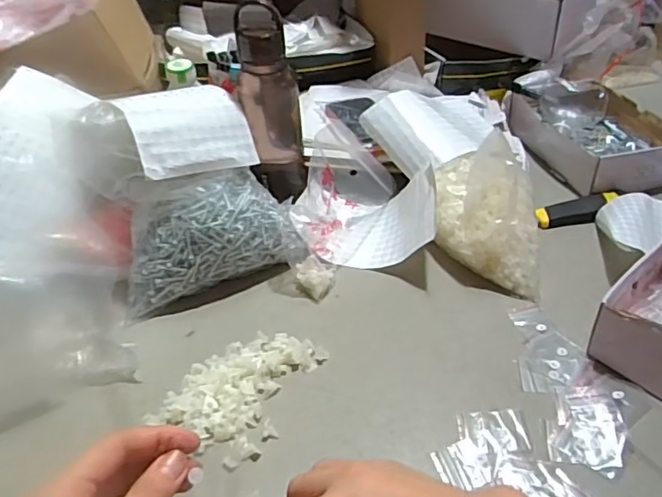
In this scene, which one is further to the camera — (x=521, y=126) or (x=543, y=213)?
(x=521, y=126)

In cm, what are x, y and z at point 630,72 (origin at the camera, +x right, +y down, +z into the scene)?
(59.7, -35.2, 104.1)

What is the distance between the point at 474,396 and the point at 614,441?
119 mm

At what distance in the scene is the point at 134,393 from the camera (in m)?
0.522

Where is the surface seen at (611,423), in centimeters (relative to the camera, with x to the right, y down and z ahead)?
(23.4, 14.7, 44.5)

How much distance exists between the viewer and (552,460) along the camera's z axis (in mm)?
433

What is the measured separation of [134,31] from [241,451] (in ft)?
2.012

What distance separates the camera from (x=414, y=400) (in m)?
0.487

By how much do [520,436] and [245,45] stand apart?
1.543 feet

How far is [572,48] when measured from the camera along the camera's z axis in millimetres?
853

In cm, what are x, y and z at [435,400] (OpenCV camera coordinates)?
(9.2, 13.2, 48.5)

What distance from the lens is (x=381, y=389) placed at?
500 millimetres

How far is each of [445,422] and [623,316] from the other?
0.597 feet

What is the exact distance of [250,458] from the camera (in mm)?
461

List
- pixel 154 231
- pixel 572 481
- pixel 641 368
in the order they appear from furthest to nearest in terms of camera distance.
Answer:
pixel 154 231
pixel 641 368
pixel 572 481

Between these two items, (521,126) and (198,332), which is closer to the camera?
(198,332)

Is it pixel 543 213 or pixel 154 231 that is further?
pixel 543 213

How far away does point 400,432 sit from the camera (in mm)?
463

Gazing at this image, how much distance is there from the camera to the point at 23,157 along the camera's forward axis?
64.9cm

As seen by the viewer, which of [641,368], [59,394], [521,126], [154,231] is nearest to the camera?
[641,368]

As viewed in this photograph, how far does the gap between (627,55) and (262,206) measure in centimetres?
83.7

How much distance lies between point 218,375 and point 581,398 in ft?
1.048

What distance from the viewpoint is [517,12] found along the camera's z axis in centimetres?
86.7
